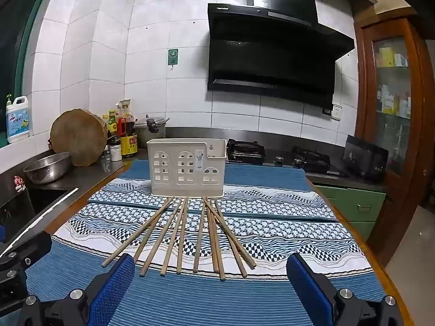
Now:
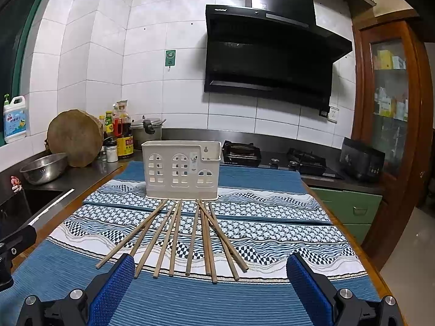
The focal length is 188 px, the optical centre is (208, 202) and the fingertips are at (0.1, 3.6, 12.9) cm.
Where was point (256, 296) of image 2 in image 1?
[264, 293]
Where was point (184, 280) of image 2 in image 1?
[191, 278]
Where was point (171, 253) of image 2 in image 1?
[178, 251]
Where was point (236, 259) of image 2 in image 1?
[244, 256]
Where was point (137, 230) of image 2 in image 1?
[143, 228]
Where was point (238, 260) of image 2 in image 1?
[246, 257]
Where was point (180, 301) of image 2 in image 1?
[188, 299]
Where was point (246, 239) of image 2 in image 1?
[253, 236]
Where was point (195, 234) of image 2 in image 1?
[202, 231]
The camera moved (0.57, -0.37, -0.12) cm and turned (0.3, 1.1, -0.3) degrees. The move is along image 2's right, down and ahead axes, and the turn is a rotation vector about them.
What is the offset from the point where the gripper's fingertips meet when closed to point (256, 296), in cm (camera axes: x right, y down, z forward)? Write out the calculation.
In image 1: (264, 293)
Lens distortion: too large to triangulate
Depth ≈ 23.9 cm
Right of the camera ≈ 6.8 cm
Down from the camera ≈ 13.5 cm
From the fingertips = (right, down, depth) - fingertips = (6.8, 13.5, 23.9) - (0.1, 3.6, 12.9) = (6.7, 9.9, 11.0) cm
Between the fingers? no
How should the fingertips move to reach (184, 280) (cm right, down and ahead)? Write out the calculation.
In image 1: (191, 278)
Lens distortion: small
Corrected for the turn = (191, 278) rotated by (-0.3, -1.1, 0.3) degrees = (187, 279)
Disparity in x = 187 - 184 = 3 px, too small to triangulate
Depth ≈ 26.3 cm
Right of the camera ≈ -3.7 cm
Down from the camera ≈ 11.7 cm
From the fingertips = (right, down, depth) - fingertips = (-3.7, 11.7, 26.3) - (0.1, 3.6, 12.9) = (-3.8, 8.1, 13.4) cm
Between the fingers? no
